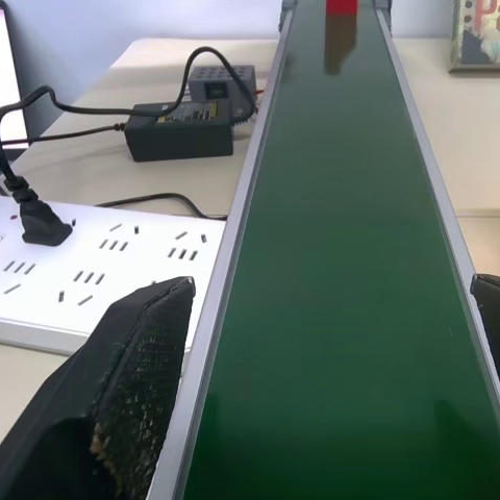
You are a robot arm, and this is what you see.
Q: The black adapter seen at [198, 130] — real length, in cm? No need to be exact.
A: about 9 cm
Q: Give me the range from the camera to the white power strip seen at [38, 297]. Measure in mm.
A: about 208 mm
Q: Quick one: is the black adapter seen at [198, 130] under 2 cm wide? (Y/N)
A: N
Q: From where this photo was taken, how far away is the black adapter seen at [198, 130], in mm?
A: about 341 mm
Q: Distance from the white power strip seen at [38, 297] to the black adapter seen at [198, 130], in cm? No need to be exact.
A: about 19 cm
